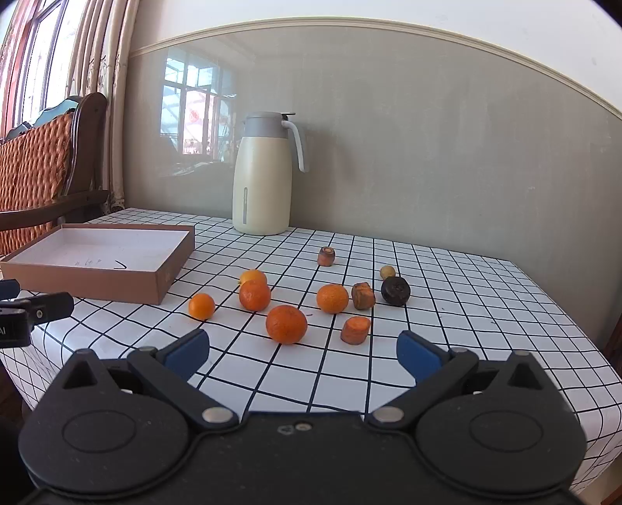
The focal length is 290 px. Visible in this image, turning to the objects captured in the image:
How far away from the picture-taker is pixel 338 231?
2.382 ft

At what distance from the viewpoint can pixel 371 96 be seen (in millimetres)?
595

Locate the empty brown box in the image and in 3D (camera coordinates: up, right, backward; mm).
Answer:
(167, 276), at (-16, -185, -364)

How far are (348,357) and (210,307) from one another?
6.31 inches

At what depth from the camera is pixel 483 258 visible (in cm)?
61.6

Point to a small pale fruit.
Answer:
(388, 271)

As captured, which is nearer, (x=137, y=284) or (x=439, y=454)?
(x=439, y=454)

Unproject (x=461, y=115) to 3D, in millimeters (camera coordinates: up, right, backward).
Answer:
(357, 376, -557)

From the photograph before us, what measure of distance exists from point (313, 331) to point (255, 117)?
46.0 cm

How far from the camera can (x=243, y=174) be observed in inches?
23.23

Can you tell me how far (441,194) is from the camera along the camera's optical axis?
0.634 meters

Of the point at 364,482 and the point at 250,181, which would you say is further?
the point at 250,181

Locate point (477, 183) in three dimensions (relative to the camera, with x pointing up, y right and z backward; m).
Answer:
(0.199, 0.423, -0.602)

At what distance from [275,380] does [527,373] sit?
210 millimetres

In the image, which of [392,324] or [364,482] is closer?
[364,482]

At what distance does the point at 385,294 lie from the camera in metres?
0.384

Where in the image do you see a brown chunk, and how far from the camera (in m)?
[362, 296], 0.357 m

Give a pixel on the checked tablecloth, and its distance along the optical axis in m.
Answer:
(311, 373), 0.254 m

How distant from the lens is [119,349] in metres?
0.245

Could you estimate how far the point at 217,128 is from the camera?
2.317 ft

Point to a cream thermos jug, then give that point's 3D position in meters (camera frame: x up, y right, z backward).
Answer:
(261, 175), at (0.185, -0.089, -0.582)

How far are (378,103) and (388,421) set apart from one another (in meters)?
0.701
